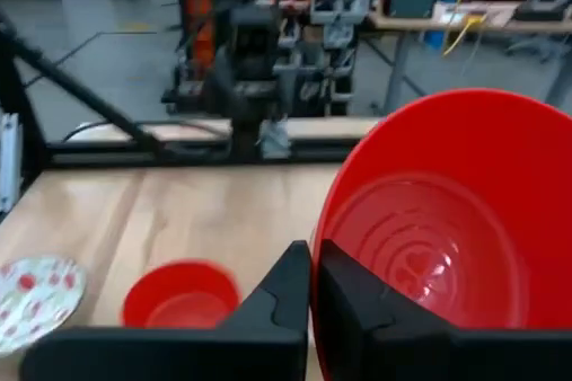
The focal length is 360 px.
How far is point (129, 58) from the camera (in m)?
3.307
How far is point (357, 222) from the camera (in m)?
0.140
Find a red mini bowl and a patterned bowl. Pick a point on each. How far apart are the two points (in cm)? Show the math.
Red mini bowl: pixel (183, 297), depth ≈ 42.2 cm
Patterned bowl: pixel (23, 301), depth ≈ 40.1 cm
Offset across the image ≈ 17.4 cm
Depth offset = 42.2 - 40.1 = 2.1 cm
Distance = √(offset across the image² + depth offset²) = √(17.4² + 2.1²) = 17.5 cm
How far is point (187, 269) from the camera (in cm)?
41.2
